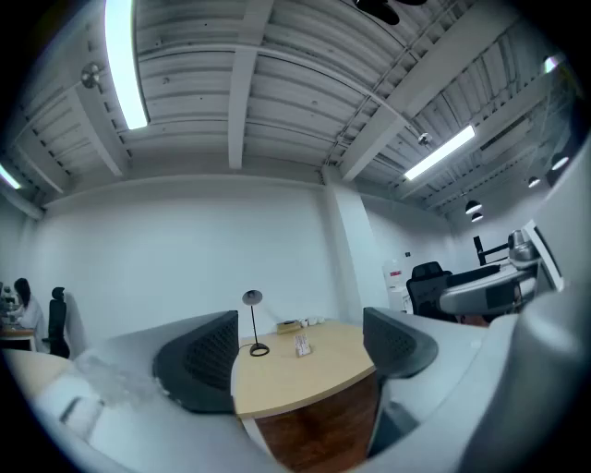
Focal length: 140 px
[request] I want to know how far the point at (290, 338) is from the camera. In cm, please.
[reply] Roughly 105.6 cm.
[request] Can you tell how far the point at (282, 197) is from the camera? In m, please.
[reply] I'd say 1.836 m.
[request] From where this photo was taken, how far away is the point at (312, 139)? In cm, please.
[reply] Roughly 163.8 cm.
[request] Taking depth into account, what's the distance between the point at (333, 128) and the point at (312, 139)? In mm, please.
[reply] About 311 mm apart.
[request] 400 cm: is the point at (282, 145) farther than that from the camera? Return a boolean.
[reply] False
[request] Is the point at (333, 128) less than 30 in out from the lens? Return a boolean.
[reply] False
